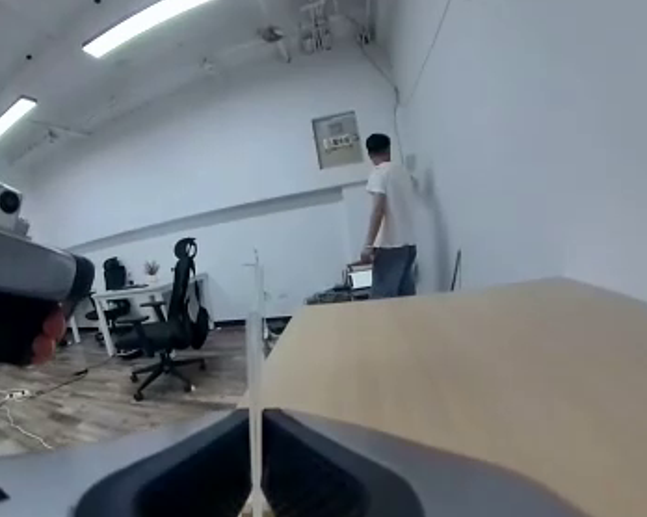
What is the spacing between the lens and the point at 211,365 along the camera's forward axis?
7.042 feet

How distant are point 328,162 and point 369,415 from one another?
112.69 inches

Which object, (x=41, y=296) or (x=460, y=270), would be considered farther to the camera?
(x=460, y=270)

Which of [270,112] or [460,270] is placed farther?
[270,112]

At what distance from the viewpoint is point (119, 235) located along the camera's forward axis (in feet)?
10.66

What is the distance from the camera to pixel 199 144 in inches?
117.70

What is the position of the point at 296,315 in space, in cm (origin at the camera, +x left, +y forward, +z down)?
(8.6, 92.4, 18.9)

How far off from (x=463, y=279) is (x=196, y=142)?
3.08 meters

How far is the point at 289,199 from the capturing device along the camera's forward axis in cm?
308.8

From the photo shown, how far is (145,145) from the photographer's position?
9.908ft

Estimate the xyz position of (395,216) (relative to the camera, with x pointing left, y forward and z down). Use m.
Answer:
(-0.524, 2.083, -0.304)

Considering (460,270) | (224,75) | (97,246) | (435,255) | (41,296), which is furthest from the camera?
(97,246)

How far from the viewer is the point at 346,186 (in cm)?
297.6

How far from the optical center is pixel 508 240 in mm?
1334

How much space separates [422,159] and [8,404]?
412.1cm

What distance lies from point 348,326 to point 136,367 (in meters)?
2.35

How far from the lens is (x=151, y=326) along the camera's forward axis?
1825 mm
